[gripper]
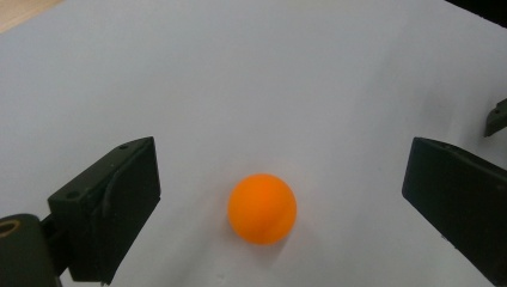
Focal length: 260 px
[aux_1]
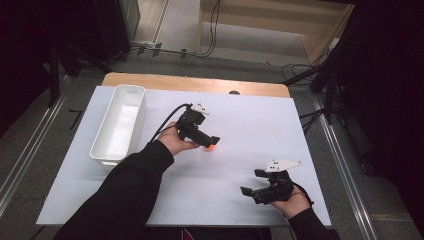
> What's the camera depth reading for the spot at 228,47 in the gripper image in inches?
about 9.2 in
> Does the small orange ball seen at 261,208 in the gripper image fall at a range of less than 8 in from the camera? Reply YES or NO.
YES
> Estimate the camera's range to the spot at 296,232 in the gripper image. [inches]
about 6.6 in
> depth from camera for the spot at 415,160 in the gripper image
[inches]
about 3.4 in
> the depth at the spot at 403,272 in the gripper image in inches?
about 6.5 in
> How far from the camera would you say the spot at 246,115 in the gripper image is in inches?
about 8.0 in
